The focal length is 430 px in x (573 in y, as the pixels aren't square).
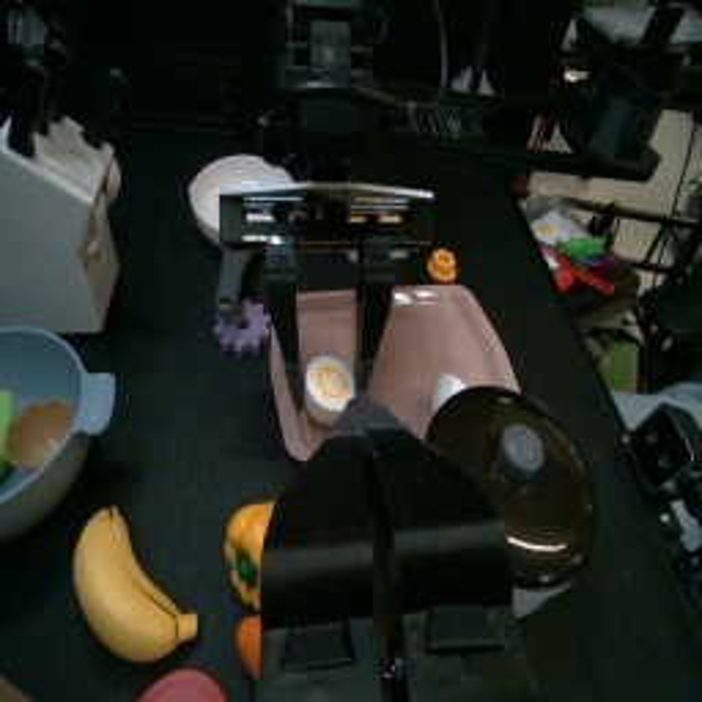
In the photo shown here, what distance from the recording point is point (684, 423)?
344mm

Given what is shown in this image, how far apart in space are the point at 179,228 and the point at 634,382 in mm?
1492

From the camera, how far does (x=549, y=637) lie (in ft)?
0.976

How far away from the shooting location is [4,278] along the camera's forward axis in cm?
33.8

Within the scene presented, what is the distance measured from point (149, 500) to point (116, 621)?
0.084 meters

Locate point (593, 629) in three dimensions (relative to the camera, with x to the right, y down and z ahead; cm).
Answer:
(17.3, 14.8, 30.5)

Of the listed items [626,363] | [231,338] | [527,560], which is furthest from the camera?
[626,363]

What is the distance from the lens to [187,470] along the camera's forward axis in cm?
32.8

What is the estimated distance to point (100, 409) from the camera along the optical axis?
283mm

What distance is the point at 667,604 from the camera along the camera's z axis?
0.322 metres

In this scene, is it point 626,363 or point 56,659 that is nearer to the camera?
point 56,659

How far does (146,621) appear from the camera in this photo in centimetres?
23.9

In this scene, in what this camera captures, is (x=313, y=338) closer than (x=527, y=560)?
No

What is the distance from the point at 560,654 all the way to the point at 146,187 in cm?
54.5

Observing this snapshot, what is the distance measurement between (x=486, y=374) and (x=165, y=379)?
0.295 meters

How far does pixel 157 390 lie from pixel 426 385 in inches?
9.35

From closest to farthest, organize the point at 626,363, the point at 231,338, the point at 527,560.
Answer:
the point at 527,560, the point at 231,338, the point at 626,363

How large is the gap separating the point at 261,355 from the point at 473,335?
21.2cm

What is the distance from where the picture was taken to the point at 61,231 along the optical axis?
1.071ft

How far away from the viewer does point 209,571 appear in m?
0.290

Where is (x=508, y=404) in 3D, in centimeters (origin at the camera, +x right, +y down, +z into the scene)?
(10.6, 2.6, 29.2)

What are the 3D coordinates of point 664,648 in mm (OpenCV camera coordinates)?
(223, 158, 304)

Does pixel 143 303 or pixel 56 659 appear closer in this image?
pixel 56 659
